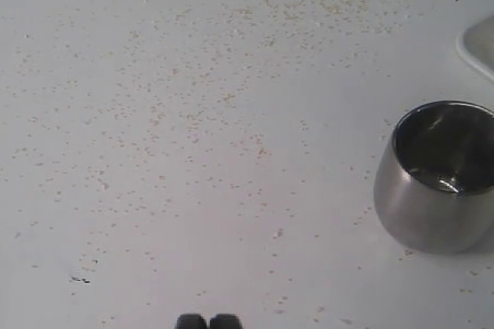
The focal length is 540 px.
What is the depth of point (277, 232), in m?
0.37
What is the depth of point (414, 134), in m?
0.33
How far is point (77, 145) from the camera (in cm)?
44.1
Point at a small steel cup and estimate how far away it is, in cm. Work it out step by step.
Location: (449, 163)
Opposite edges: (412, 248), (475, 105)
Size in the image = sqrt((475 - 412)^2 + (248 - 105)^2) = 156 px
Physical size ≈ 9.1 cm
Distance = focal length * physical size / size in the image = 540 * 9.1 / 156 = 31.5 cm
